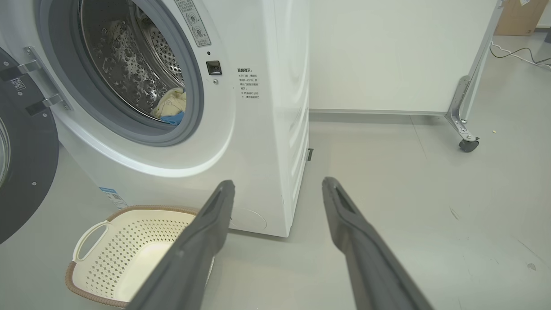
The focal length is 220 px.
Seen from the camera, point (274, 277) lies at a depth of 52.8 cm.
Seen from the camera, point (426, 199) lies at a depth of 65.8 cm.
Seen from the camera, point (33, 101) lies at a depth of 41.7 cm.
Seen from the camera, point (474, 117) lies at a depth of 96.7 cm.
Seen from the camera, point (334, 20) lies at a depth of 76.5 cm.
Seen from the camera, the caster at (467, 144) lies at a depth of 78.1 cm.
